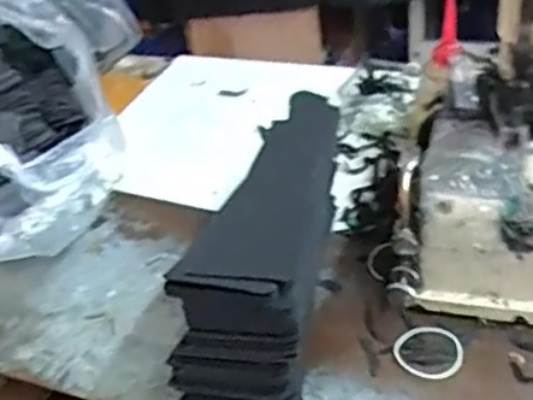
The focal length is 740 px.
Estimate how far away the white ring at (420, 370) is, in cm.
62.1
